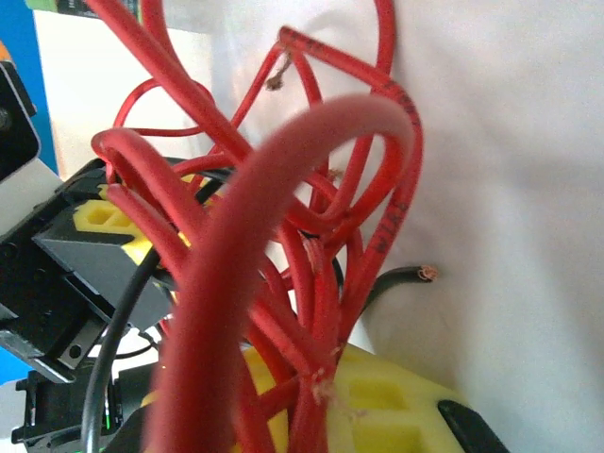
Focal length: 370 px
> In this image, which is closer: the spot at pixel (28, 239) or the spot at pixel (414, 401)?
The spot at pixel (414, 401)
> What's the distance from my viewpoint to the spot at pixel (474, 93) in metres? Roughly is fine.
About 0.06 m
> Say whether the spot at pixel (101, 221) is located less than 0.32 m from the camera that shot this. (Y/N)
Y
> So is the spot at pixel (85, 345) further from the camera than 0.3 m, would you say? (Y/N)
N
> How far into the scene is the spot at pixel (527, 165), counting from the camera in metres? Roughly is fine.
About 0.06 m
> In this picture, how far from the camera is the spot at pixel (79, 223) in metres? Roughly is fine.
About 0.15 m
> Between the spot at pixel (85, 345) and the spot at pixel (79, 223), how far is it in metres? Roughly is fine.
About 0.06 m
